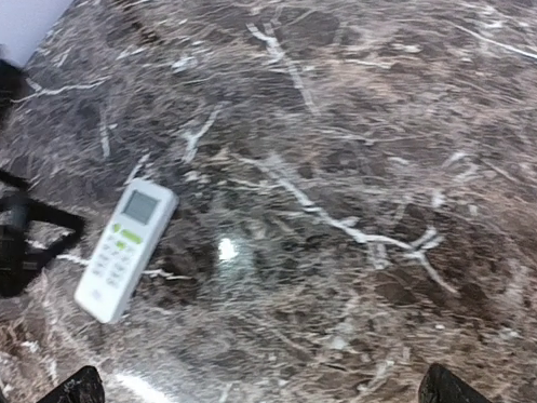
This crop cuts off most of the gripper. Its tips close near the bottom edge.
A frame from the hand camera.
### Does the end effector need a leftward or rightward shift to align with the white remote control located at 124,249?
Left

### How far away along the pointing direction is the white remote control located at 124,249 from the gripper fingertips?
0.214 m

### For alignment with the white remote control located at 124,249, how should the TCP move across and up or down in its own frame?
0.127 m left; 0.091 m down

